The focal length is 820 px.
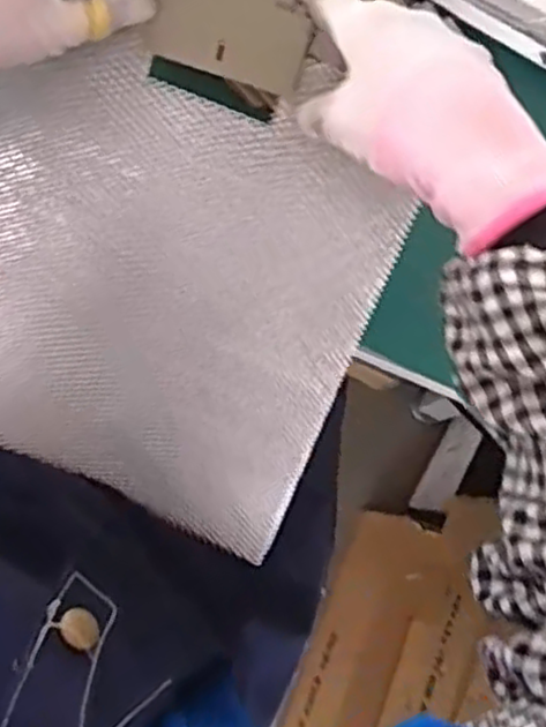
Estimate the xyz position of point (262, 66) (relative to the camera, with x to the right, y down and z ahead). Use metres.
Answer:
(-0.006, -0.155, 0.413)

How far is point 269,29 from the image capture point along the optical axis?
0.406 metres

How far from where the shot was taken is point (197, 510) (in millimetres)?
567

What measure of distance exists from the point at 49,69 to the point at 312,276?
19.2 centimetres

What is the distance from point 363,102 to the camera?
1.129 ft

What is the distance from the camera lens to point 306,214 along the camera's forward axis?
1.496ft

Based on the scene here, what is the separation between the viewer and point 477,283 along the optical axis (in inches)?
11.79

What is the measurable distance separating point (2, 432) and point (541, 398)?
15.50 inches

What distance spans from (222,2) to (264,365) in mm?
216

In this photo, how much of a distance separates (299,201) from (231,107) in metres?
0.064

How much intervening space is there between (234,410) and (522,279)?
0.270 meters

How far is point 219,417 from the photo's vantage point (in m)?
0.539

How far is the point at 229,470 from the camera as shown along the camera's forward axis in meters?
0.546

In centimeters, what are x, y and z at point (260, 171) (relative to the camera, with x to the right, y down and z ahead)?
(-0.7, -10.8, 44.8)

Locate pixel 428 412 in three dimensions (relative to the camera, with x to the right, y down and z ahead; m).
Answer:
(0.227, 0.067, 1.229)

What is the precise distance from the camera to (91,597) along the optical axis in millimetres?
322

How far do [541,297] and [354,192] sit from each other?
166 mm

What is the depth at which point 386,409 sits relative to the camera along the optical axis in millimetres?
1253
